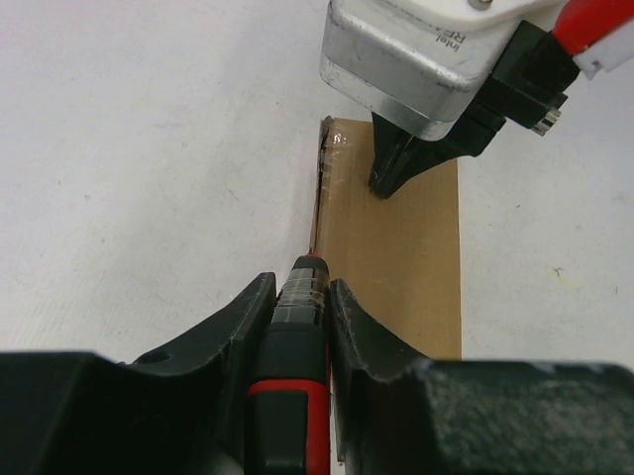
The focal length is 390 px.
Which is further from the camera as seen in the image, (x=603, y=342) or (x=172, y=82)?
(x=172, y=82)

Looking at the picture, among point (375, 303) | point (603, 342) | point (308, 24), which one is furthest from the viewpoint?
point (308, 24)

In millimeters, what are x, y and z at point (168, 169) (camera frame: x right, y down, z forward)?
(-118, -58, 314)

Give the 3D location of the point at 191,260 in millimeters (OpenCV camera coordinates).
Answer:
(-93, 14, 294)

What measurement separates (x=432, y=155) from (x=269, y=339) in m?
0.147

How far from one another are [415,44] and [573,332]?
29.7 cm

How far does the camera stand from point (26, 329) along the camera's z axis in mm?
271

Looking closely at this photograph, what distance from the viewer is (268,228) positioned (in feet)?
1.004

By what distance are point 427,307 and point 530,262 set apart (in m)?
0.122

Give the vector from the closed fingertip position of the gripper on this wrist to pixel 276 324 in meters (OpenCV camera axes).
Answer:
(-0.005, 0.004, -0.048)

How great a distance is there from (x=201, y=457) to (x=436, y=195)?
24.4 cm

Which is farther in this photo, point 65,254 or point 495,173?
point 495,173

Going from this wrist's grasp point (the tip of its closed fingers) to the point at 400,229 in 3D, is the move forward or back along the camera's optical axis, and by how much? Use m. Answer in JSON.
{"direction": "forward", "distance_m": 0.117}

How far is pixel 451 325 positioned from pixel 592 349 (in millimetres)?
139

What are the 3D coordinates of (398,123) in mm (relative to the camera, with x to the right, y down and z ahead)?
(22, -32, 104)

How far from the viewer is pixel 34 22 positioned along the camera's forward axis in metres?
0.345

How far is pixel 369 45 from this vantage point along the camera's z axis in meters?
0.090

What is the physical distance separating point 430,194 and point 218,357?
0.758 feet

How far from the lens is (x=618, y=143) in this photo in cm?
35.3

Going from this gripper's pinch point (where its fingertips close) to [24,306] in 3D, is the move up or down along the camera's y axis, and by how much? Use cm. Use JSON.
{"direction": "down", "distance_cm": 2.9}

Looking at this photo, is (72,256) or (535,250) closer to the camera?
(72,256)

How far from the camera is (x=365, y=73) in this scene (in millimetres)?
95

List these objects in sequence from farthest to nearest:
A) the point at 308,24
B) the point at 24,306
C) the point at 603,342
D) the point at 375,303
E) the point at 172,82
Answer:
the point at 308,24 > the point at 172,82 > the point at 603,342 > the point at 24,306 > the point at 375,303

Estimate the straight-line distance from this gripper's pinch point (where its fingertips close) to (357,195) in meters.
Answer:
0.136

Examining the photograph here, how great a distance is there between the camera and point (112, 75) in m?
0.336

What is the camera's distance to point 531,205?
32.8cm

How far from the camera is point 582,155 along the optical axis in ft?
1.135
